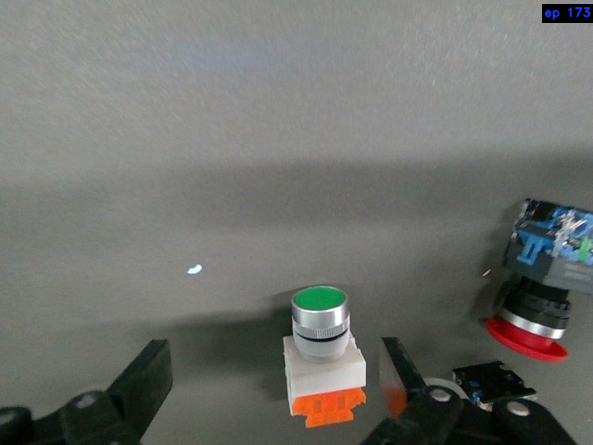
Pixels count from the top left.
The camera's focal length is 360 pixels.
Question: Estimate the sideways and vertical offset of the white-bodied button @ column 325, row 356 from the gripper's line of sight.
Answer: 0.9 inches right / 0.1 inches up

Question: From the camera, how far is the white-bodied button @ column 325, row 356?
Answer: 6.5 inches

